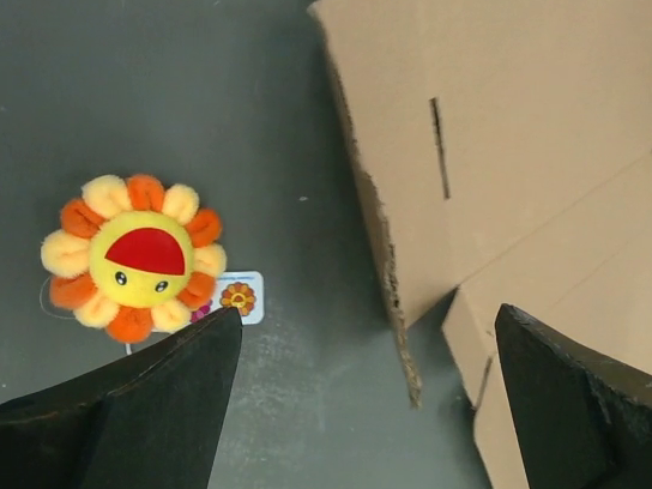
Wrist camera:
### How wide do my fingers need to spread to hold the small orange-and-yellow flower toy located at (134,260) (centimetres)?
6.6 cm

### Of the two, the paper box located at (513,101) and the small orange-and-yellow flower toy located at (134,260), which one is farther back?
the paper box

